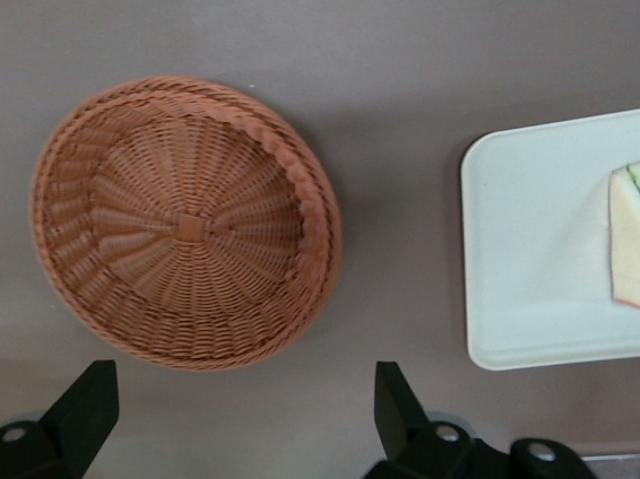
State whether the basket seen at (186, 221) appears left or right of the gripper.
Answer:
left
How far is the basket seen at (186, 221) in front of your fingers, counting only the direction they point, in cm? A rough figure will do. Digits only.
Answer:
28
